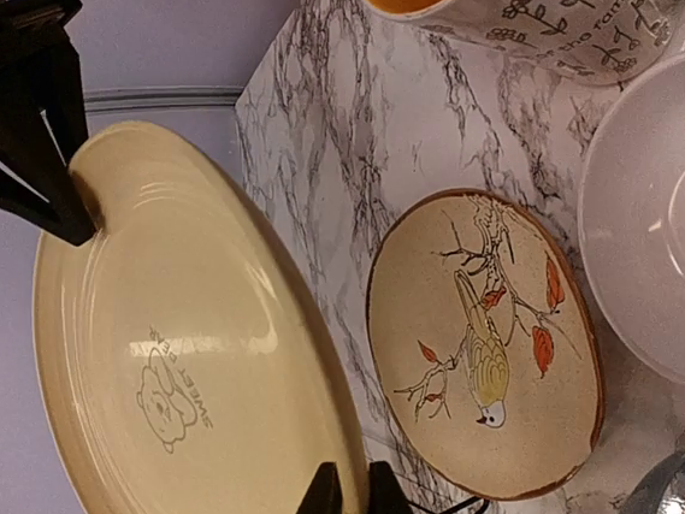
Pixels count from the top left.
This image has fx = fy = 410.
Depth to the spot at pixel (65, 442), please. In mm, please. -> It's about 165 millimetres away.
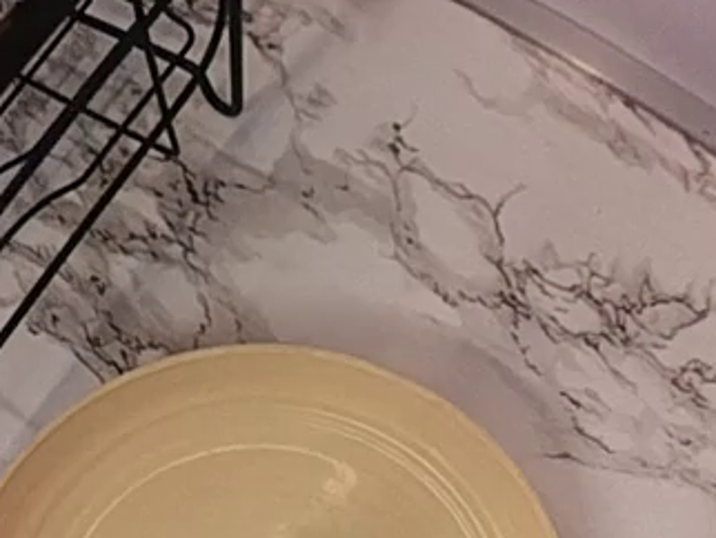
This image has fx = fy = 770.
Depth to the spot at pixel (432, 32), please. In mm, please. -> It's about 326 millimetres away.
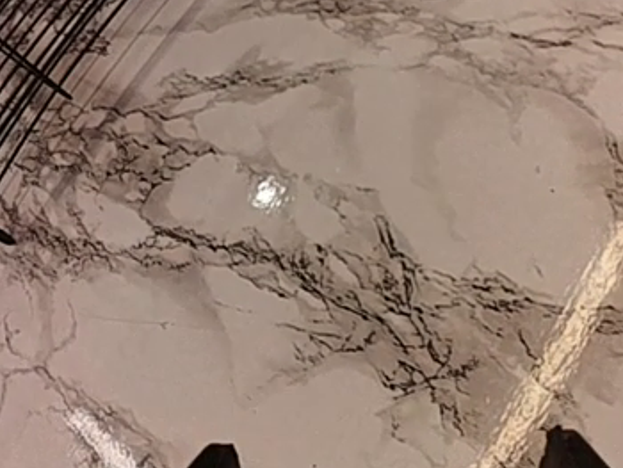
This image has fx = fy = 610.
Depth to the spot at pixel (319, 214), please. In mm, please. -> It's about 279 millimetres away.
